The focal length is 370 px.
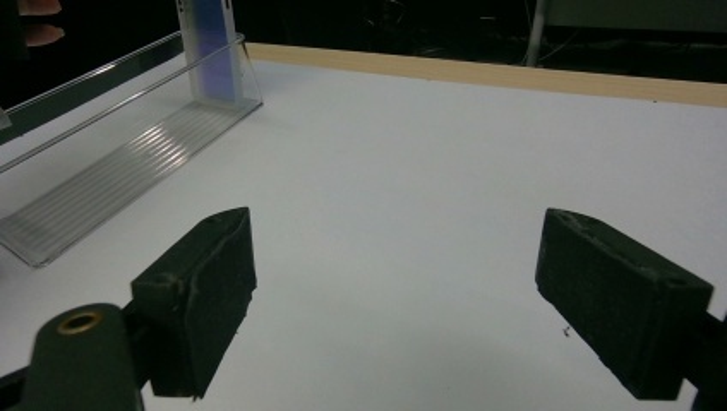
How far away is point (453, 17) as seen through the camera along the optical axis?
1.653 meters

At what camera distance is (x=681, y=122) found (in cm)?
28.2

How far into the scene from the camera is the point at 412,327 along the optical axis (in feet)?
0.639

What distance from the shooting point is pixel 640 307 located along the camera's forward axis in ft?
0.215

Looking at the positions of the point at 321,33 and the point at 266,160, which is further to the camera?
the point at 321,33

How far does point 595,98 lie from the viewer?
0.322 m

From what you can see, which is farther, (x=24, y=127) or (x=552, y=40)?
(x=552, y=40)

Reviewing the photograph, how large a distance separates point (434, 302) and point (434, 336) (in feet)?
0.065

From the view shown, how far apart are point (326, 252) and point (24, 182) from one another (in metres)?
0.318

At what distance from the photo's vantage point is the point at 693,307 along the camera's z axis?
0.201ft

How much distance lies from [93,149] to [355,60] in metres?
0.322

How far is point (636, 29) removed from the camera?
1.297 m

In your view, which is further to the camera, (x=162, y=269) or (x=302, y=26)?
(x=302, y=26)

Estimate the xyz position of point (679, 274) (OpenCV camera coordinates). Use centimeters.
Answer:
(5.5, 1.2, 6.4)

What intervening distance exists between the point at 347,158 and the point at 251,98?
15.9cm

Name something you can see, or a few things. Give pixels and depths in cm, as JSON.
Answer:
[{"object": "rack", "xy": [112, 184], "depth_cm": 32.8}]

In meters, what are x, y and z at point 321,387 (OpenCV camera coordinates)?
(-0.020, 0.088, 0.179)

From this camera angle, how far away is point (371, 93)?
38.9cm
